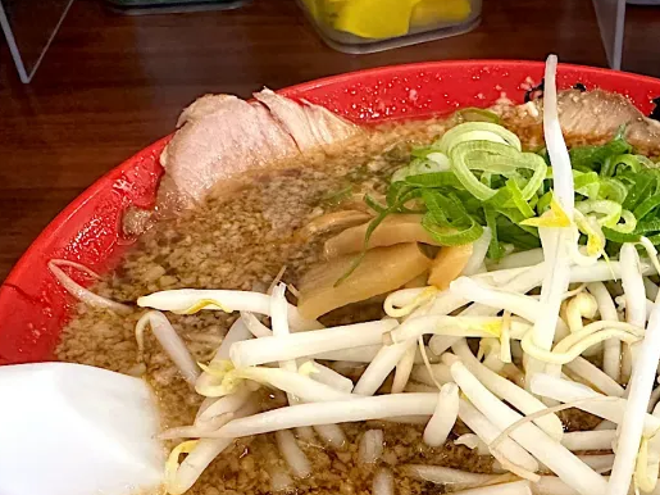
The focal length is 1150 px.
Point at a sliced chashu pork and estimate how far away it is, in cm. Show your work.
Pixel: (239, 142)
Opposite edges: (162, 166), (328, 112)
Size in pixels = √((328 - 162)² + (166 - 112)²) = 175 px
Real size ≈ 5.2 cm
Distance from the camera = focal length × real size / size in pixels = 1150 × 5.2 / 175 = 34.2 cm
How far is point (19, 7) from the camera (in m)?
0.447
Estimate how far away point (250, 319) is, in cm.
28.8
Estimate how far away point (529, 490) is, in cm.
26.3
